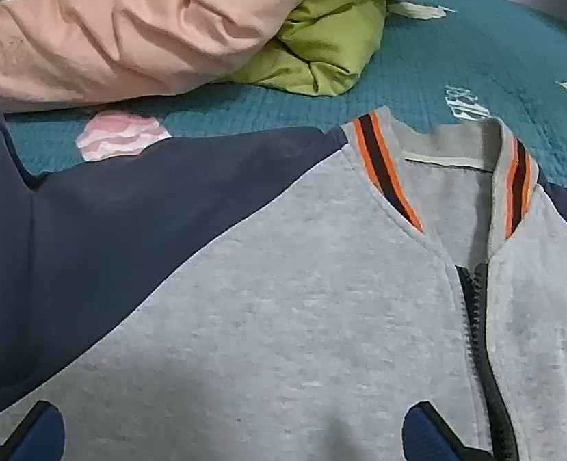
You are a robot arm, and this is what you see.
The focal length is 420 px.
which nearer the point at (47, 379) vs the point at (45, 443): The point at (45, 443)
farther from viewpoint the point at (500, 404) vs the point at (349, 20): The point at (349, 20)
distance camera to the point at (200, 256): 19.1 cm
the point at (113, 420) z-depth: 13.5 cm
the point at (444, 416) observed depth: 14.1 cm
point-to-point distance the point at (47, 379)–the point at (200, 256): 8.8 cm
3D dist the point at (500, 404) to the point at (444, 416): 2.6 cm
